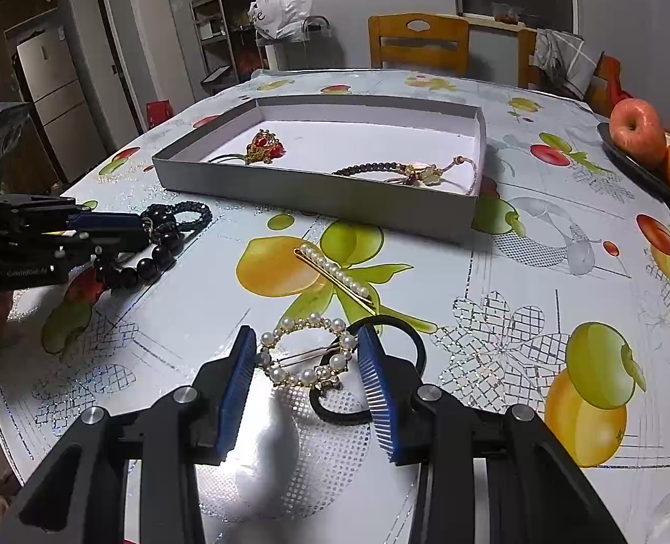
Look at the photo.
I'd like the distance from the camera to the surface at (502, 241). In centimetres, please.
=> 19.4 centimetres
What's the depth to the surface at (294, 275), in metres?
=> 0.188 metres
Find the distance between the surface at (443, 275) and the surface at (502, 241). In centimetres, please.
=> 5.7 centimetres
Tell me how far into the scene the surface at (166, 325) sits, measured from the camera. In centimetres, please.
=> 16.6 centimetres
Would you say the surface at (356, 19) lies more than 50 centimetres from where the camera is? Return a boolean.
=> True
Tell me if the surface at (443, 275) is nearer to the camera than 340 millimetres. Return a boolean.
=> True
